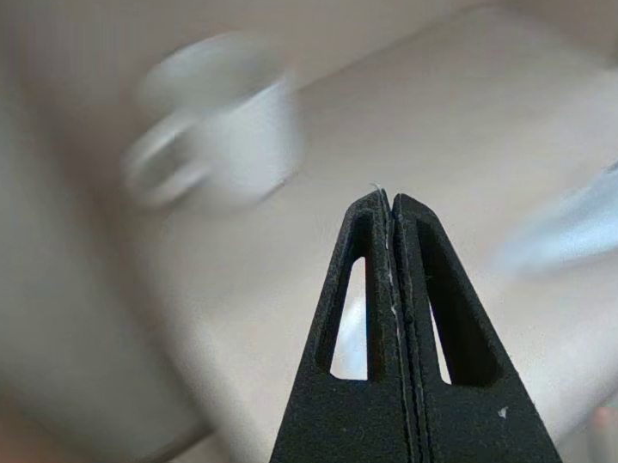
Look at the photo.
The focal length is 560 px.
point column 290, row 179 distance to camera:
44.9 cm
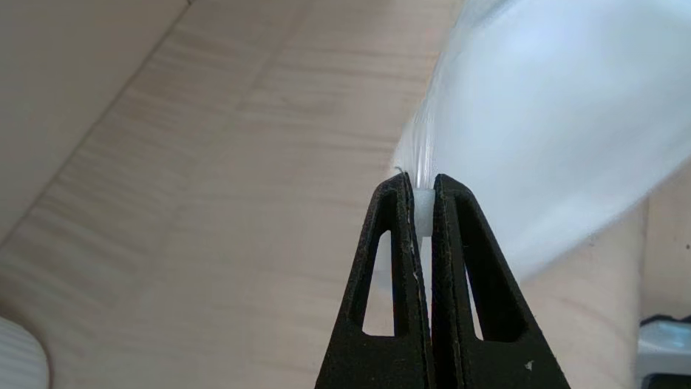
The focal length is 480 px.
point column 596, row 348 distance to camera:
20.7 cm
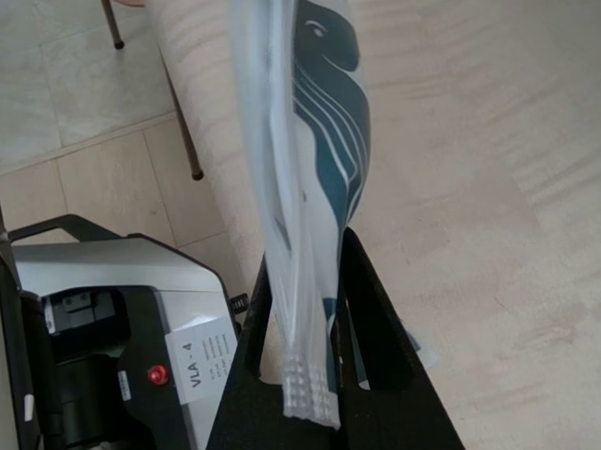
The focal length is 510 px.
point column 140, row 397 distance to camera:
69.5 cm
